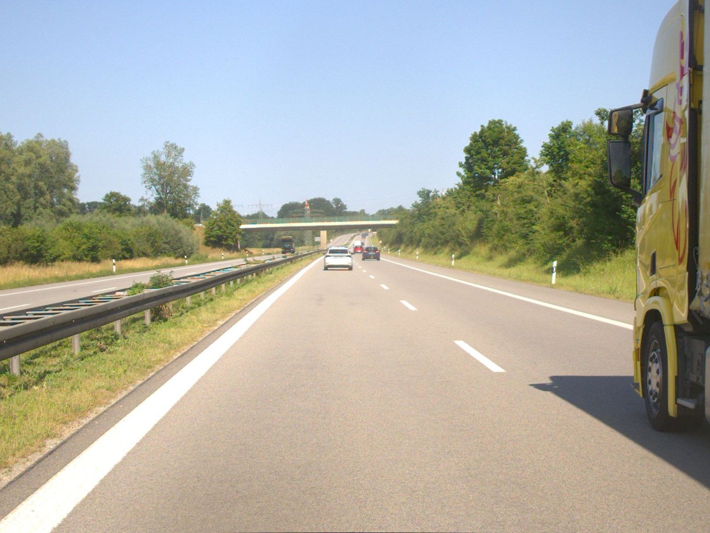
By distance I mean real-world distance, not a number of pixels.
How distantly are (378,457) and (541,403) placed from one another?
390cm

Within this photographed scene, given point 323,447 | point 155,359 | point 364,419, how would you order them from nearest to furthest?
point 323,447
point 364,419
point 155,359

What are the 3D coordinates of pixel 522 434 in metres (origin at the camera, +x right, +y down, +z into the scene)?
(1.36, 1.34, 12.31)

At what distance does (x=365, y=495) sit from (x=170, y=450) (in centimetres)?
233

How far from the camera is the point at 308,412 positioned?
1372 centimetres

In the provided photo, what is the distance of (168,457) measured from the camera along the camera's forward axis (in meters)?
10.8

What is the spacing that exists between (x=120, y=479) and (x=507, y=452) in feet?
9.82

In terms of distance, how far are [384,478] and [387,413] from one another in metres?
3.74

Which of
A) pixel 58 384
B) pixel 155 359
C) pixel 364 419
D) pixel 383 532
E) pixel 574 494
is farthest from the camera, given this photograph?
pixel 155 359

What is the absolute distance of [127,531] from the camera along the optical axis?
7.98 metres

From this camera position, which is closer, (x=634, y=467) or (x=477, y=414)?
(x=634, y=467)

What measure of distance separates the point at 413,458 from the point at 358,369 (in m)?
7.52

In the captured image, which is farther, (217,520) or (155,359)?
(155,359)

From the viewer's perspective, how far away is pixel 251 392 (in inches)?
606

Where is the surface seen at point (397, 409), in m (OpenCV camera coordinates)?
(0.39, 1.30, 13.95)

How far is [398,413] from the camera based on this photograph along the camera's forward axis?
13728 mm

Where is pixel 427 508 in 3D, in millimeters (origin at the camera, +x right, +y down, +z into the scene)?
(421, 1390, 8791)

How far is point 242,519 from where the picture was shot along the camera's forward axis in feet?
27.3

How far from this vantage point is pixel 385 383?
54.4 ft

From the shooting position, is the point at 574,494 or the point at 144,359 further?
the point at 144,359

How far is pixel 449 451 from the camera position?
36.6 feet

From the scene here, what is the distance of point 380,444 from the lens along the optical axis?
38.1 ft

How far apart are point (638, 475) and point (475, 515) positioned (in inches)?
74.8
